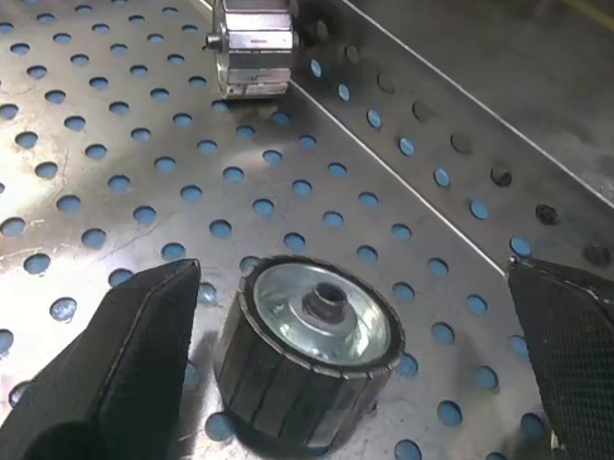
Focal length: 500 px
<question>Depth reading at the spot at pixel 19,149?
1: 26.7 cm
2: 9.0 cm
3: 5.2 cm
4: 15.5 cm</question>
<answer>4: 15.5 cm</answer>
<question>Say whether the spot at pixel 425,193 sits closer to the lens than the spot at pixel 424,363 does.
1: No
2: Yes</question>
<answer>1: No</answer>
<question>What's the distance from my viewpoint to the spot at pixel 473,416?
1: 12.3 cm
2: 8.3 cm</question>
<answer>1: 12.3 cm</answer>
<question>In the actual world, the spot at pixel 424,363 is how far from the spot at pixel 602,451?
1: 6.0 cm
2: 8.6 cm</question>
<answer>1: 6.0 cm</answer>
<question>Going by depth from the camera, is the spot at pixel 309,363 the nearer one relative to the spot at pixel 602,451?
1: Yes
2: No</question>
<answer>2: No</answer>
<question>Please compute the straight-line distance between the spot at pixel 309,363 and the spot at pixel 48,57.
1: 9.4 cm
2: 16.5 cm</question>
<answer>2: 16.5 cm</answer>
<question>How far is the spot at pixel 48,57 from me, looking through this camera?
1: 13.0 cm
2: 18.7 cm</question>
<answer>2: 18.7 cm</answer>
